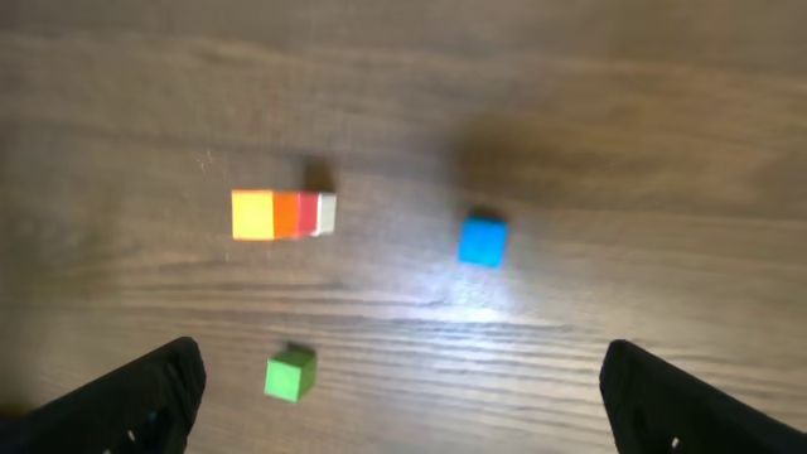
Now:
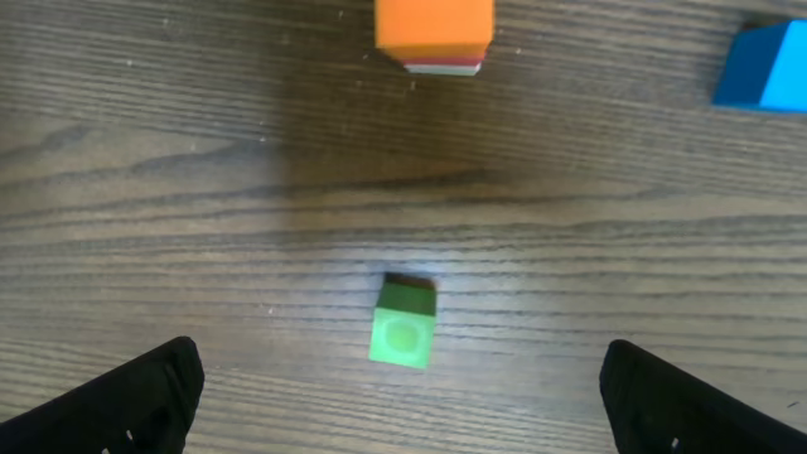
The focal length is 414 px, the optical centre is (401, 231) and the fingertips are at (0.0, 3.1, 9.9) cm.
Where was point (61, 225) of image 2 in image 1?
[119, 297]
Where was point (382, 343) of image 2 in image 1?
[275, 383]
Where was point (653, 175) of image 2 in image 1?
[436, 293]
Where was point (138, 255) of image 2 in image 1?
[156, 318]
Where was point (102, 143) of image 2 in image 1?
[148, 254]
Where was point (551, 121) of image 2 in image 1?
[376, 257]
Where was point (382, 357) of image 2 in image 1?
[273, 392]
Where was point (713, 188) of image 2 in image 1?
[471, 304]
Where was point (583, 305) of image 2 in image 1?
[403, 373]
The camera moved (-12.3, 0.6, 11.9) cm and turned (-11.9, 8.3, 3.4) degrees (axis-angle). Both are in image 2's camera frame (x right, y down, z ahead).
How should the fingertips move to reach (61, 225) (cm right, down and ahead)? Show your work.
In image 1: (119, 297)
Lens distortion: small
Without the rotation = (119, 297) rotated by (11.9, -8.3, -3.4) degrees = (29, 233)
Parallax in x = 29 - 61 = -32 px
Pixels from centre = 29 - 401 = -372 px
Depth = (focal length * move right - pixels from centre * move ahead) / parallax = (414 * (-12.3) - (-372) * 11.9) / (-32) = (-5092.2 - (-4426.8)) / (-32) = -665.4 / (-32) = 20.8 cm
Right of the camera ≈ -17.3 cm
Down from the camera ≈ -0.3 cm
Offset = (right, down, depth) - fingertips = (-17.3, -0.3, 20.8) - (0.0, 3.1, 9.9) = (-17.3, -3.4, 10.9) cm
Between the fingers? no
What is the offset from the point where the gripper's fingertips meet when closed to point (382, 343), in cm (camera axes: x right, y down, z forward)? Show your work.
In image 1: (275, 383)
Lens distortion: small
Without the rotation = (275, 383) rotated by (11.9, -8.3, -3.4) degrees = (222, 305)
Parallax in x = 222 - 382 = -160 px
Pixels from centre = 222 - 401 = -179 px
Depth = (focal length * move right - pixels from centre * move ahead) / parallax = (414 * (-12.3) - (-179) * 11.9) / (-160) = (-5092.2 - (-2130.1)) / (-160) = -2962.1 / (-160) = 18.5 cm
Right of the camera = (x - centre x) * depth / focal length = (382 - 401) * 18.5 / 414 = -0.8 cm
Down from the camera = (y - centre y) * depth / focal length = (343 - 231) * 18.5 / 414 = 5.0 cm
Offset = (right, down, depth) - fingertips = (-0.8, 5.0, 18.5) - (0.0, 3.1, 9.9) = (-0.8, 1.9, 8.6) cm
Between the fingers? no
